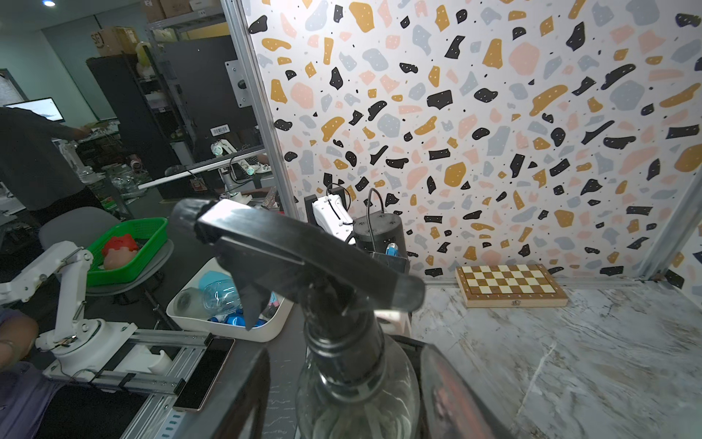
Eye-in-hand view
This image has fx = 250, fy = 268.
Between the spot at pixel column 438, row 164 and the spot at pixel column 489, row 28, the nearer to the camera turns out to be the spot at pixel column 489, row 28.
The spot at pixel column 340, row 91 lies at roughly 60 centimeters from the camera.
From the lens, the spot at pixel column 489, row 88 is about 56 centimeters away.
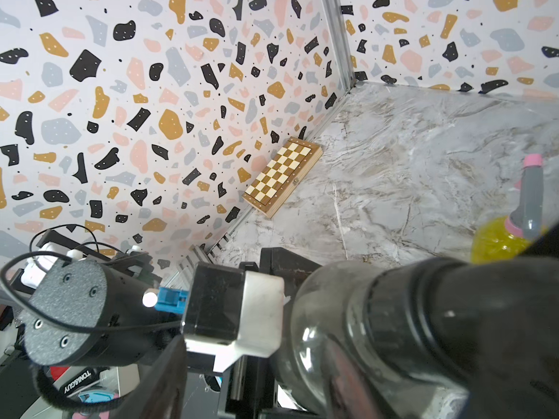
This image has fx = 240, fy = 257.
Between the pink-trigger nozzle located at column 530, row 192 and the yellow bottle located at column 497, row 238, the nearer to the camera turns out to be the pink-trigger nozzle.
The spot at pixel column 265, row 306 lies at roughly 11 centimeters from the camera.
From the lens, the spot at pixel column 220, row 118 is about 64 centimeters away.
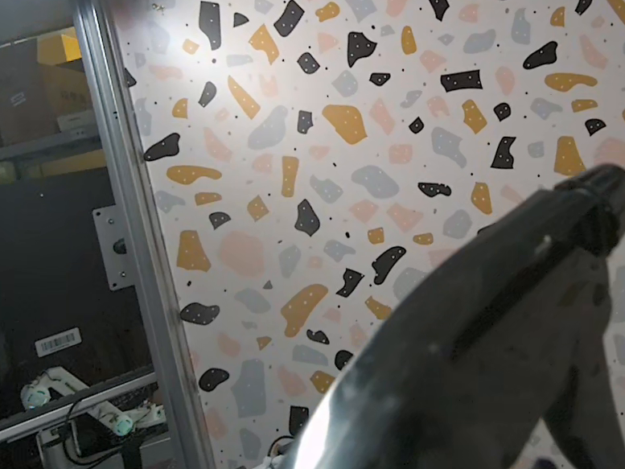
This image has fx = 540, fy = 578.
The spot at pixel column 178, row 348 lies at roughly 76 centimeters from the camera.
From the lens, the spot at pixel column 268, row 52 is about 71 centimeters away.
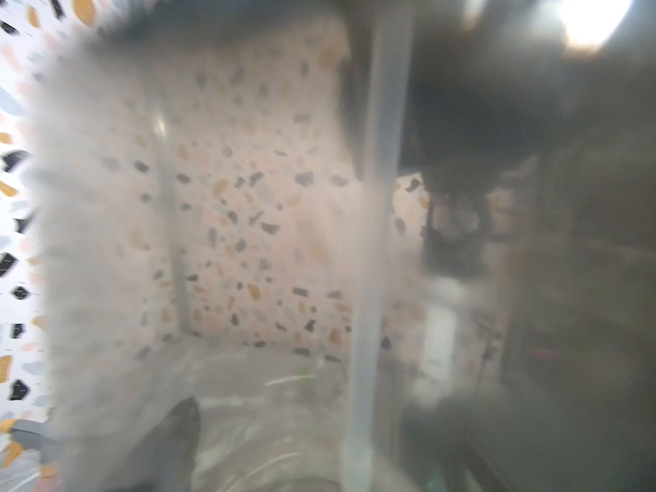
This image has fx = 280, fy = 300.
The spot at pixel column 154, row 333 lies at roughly 79 centimeters from the camera.
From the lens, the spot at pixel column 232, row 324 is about 77 centimeters away.
